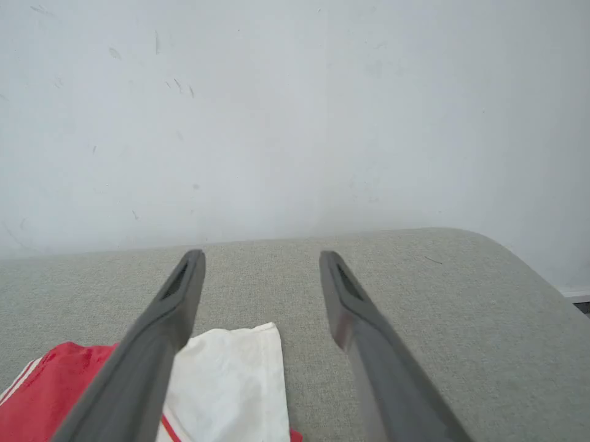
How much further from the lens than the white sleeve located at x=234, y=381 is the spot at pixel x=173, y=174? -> ~27.0 cm
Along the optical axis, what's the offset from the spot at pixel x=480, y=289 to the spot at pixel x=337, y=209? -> ~21.3 cm
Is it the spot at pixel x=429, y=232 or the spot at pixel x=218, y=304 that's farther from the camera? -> the spot at pixel x=429, y=232
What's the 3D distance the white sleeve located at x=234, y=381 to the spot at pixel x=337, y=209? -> ~37.5 cm
